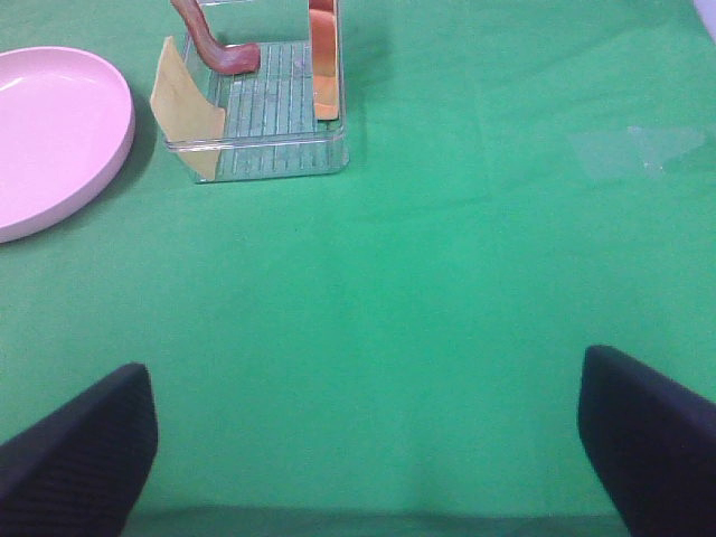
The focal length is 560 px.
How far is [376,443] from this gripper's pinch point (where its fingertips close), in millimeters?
215

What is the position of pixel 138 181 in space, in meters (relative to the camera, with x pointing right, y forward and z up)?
(-0.173, 0.444, 0.052)

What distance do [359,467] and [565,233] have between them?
210mm

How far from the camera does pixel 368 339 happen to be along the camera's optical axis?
1.167 feet

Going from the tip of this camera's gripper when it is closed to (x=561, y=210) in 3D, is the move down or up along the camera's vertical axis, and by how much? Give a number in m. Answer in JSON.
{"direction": "up", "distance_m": 0.058}

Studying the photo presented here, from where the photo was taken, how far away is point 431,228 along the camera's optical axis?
1.313 ft

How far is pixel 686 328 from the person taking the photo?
347 millimetres

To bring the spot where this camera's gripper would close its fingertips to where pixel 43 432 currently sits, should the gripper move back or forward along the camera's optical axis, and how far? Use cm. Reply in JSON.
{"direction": "back", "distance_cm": 3.1}

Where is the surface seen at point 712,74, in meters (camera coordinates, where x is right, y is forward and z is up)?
(0.294, 0.469, 0.144)

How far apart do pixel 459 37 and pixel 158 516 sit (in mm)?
448

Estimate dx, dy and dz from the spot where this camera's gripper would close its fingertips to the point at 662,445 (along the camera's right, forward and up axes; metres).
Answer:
(0.049, -0.028, -0.001)

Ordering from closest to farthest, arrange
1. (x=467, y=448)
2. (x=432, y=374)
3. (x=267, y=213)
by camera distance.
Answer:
1. (x=467, y=448)
2. (x=432, y=374)
3. (x=267, y=213)

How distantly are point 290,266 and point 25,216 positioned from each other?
0.186 meters

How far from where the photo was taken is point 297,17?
22.05 inches

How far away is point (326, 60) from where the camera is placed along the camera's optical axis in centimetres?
42.4

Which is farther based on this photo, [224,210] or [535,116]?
[535,116]

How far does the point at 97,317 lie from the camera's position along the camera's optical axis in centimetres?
37.8

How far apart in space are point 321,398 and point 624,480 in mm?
248

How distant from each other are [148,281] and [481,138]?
27.4 centimetres

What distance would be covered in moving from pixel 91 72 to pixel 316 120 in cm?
20.5

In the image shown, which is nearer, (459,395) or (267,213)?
(459,395)

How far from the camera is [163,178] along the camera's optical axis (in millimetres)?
444

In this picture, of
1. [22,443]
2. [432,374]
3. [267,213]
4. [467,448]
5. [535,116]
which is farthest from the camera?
[535,116]

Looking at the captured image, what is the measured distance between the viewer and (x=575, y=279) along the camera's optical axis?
37.0cm

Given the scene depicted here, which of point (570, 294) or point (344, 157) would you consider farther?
point (344, 157)

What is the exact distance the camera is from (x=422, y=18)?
0.538m

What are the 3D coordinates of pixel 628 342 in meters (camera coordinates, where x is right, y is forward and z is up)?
(0.165, 0.344, -0.058)
